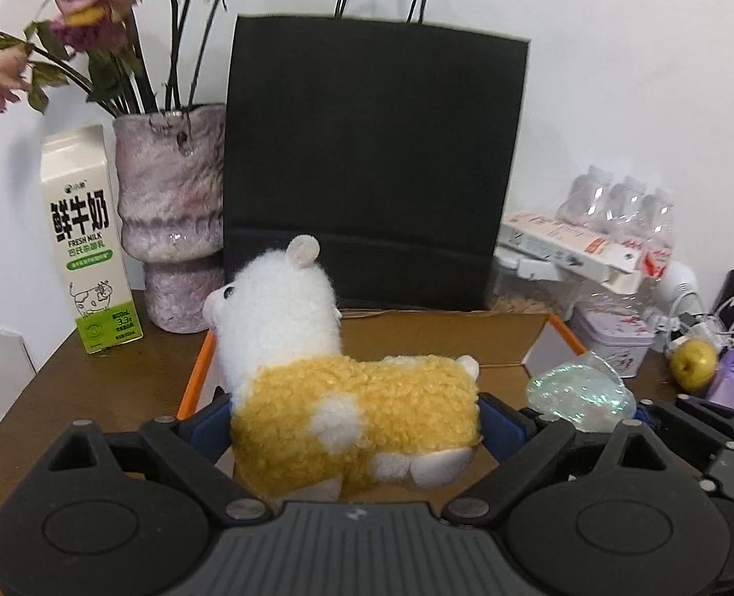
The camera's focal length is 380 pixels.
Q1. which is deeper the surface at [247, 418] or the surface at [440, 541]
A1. The surface at [247, 418] sits farther back.

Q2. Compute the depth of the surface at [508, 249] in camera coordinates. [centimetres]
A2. Around 36.2 cm.

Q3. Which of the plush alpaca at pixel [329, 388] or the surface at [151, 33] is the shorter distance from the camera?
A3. Going with the plush alpaca at pixel [329, 388].

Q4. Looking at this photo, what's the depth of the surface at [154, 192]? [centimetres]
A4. Roughly 29.4 cm.

